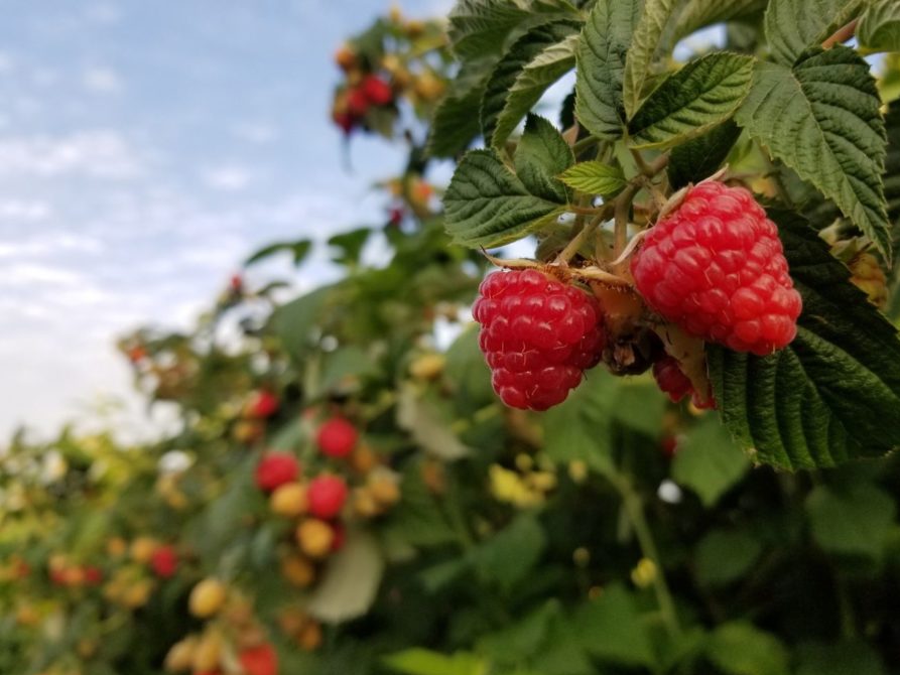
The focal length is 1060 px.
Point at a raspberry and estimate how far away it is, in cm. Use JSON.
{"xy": [720, 270], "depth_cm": 14.2}
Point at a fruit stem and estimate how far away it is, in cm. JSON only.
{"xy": [648, 551], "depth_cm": 39.0}
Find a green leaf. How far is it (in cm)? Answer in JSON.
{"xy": [820, 372], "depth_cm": 15.2}
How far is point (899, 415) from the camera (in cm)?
14.8
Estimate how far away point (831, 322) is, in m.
0.15
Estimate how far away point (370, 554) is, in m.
0.41
